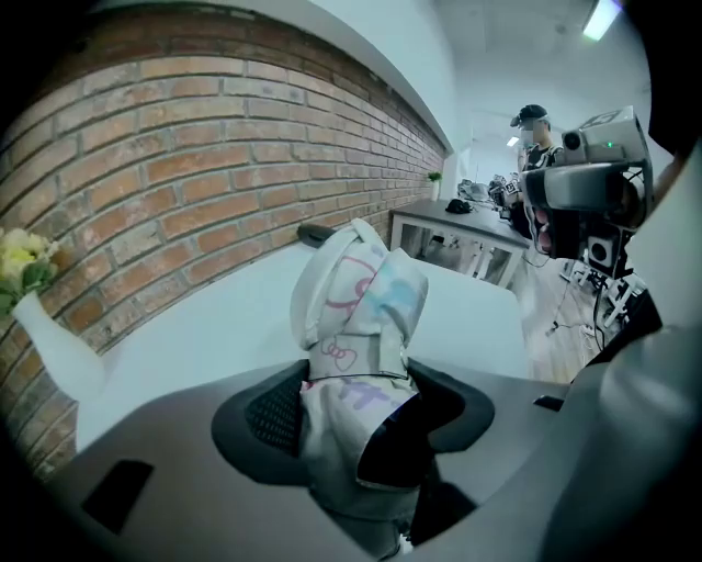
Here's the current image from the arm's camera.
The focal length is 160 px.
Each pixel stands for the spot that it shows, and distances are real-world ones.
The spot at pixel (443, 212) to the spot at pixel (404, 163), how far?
41.0 cm.
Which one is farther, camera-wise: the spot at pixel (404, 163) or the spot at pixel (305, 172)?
The spot at pixel (404, 163).
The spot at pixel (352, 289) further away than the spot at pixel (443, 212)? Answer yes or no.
No.
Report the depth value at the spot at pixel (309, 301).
8.6 cm.
